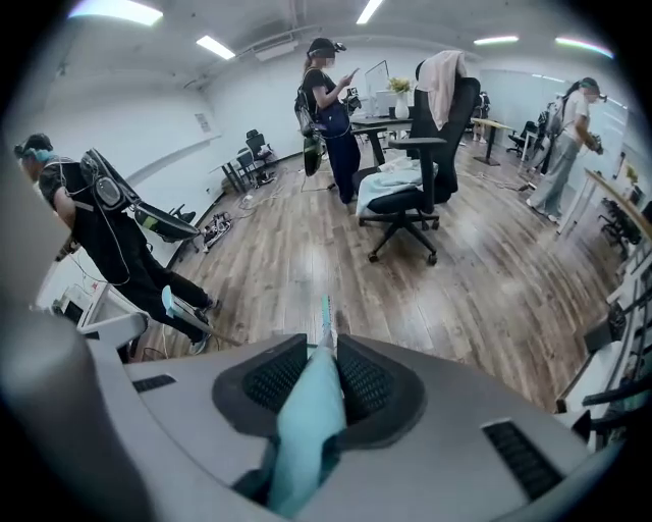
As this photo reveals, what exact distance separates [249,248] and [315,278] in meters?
0.916

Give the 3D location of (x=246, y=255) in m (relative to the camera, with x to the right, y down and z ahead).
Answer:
(-0.789, -0.035, 1.506)

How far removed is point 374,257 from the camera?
40.37 inches

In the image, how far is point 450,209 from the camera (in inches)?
46.38

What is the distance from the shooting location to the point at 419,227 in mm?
1133

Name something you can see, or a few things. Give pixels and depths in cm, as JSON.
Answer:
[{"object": "black office chair", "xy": [426, 175], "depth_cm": 54.0}]

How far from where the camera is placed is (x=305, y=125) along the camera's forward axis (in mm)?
1106

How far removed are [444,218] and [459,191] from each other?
66.7 cm

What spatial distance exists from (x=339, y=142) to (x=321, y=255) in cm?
100.8

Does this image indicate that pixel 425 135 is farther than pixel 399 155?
No

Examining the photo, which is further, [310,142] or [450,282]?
[310,142]

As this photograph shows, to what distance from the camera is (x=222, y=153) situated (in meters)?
3.527

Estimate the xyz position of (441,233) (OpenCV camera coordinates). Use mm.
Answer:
(945, -196, 1035)

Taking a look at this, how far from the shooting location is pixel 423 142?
1.372 ft

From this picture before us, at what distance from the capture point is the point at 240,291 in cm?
119.7

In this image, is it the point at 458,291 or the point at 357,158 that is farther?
the point at 357,158

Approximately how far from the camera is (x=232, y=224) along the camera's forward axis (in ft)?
6.910

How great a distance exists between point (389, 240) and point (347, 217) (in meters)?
0.493
